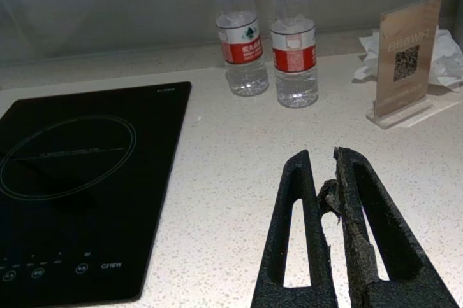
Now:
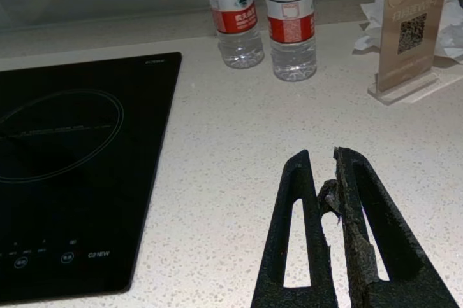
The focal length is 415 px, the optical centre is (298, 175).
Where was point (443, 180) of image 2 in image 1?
[437, 197]
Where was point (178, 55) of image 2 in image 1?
[188, 84]
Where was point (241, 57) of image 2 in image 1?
[247, 86]
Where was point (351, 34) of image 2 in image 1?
[350, 65]
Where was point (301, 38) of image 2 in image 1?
[303, 67]
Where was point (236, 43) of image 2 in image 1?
[243, 73]
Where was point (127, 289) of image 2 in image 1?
[138, 297]
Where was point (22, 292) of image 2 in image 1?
[38, 300]
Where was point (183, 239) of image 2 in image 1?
[191, 252]
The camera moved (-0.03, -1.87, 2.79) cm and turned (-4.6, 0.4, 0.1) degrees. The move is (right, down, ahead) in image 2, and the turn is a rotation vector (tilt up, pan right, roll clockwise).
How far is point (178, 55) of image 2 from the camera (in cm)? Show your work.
Same point in image 1: (188, 84)
Lens distortion: small
With the camera's turn undone = (188, 84) rotated by (4.6, -0.4, -0.1) degrees = (182, 48)
Disparity in y = 48 - 55 = -7 px, too small to triangulate
Estimated depth ≈ 66.8 cm
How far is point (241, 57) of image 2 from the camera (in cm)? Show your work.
Same point in image 1: (247, 86)
Lens distortion: small
With the camera's turn undone = (247, 86) rotated by (4.6, -0.4, -0.1) degrees = (243, 50)
Disparity in y = 50 - 57 = -7 px, too small to triangulate
Estimated depth ≈ 62.3 cm
